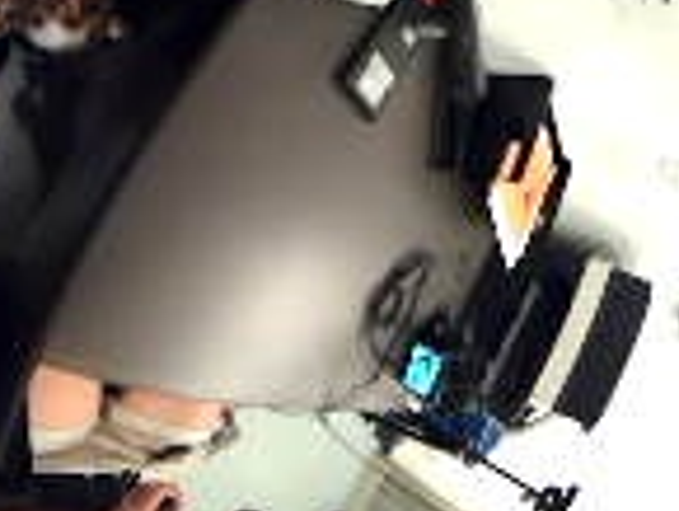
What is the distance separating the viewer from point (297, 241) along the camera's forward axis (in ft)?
1.490

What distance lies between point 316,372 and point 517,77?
66.0 cm

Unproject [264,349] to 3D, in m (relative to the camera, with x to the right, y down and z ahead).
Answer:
(-0.100, 0.130, 0.480)

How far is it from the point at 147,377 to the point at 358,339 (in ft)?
1.168

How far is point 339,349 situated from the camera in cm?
60.1

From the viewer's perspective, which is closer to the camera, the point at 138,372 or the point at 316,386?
the point at 138,372

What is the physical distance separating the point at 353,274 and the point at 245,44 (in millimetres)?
367

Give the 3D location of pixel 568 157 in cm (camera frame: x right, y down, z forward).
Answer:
(58.1, -21.9, 77.2)

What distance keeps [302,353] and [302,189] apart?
25.4 cm

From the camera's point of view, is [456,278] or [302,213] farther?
[456,278]

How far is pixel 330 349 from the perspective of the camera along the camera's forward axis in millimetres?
582

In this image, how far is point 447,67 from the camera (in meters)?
0.550

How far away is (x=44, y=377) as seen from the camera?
39.4 cm

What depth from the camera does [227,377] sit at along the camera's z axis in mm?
451

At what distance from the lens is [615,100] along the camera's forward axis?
514 millimetres

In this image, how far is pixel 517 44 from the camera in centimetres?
52.9

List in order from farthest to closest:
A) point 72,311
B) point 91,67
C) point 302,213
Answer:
1. point 302,213
2. point 72,311
3. point 91,67

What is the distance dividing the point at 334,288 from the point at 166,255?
26.5cm

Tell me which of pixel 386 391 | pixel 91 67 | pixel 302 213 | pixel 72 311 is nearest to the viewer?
pixel 91 67

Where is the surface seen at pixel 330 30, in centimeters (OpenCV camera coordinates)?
(-0.9, -27.1, 37.1)

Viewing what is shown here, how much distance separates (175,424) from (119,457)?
0.125m

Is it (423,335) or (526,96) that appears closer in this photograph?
(526,96)

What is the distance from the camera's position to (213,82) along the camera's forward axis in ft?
1.008
